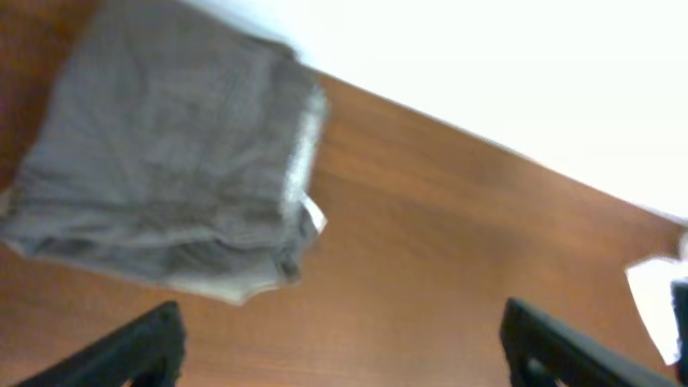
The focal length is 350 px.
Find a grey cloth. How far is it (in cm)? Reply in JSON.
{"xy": [161, 184], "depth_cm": 35.0}
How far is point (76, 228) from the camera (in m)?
0.32
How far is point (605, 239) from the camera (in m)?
0.68
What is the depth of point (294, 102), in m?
0.42
